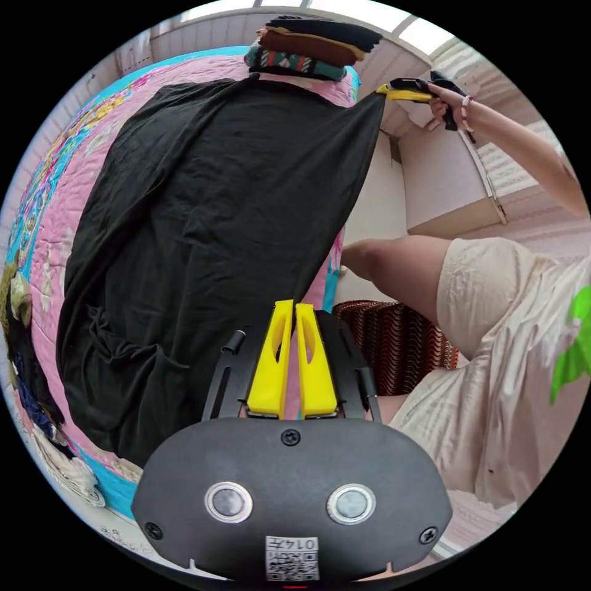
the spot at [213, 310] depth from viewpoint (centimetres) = 22.3
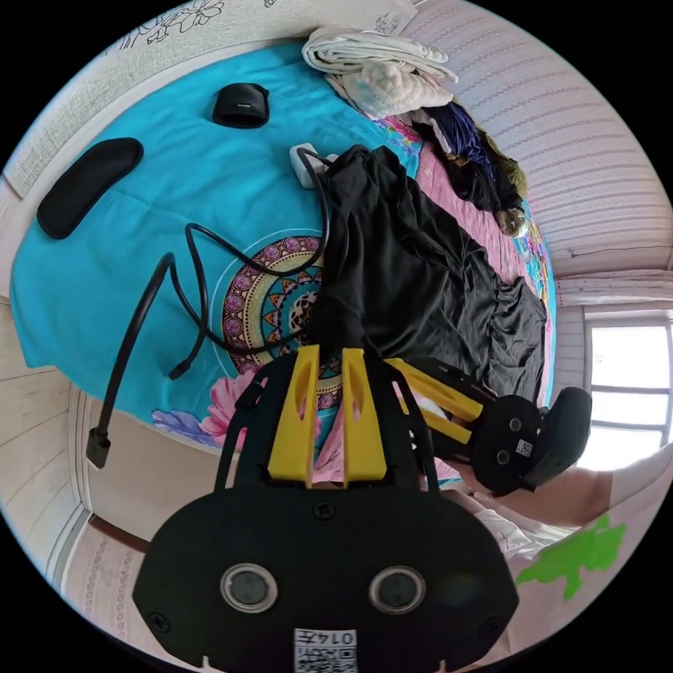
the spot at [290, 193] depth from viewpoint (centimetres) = 24.7
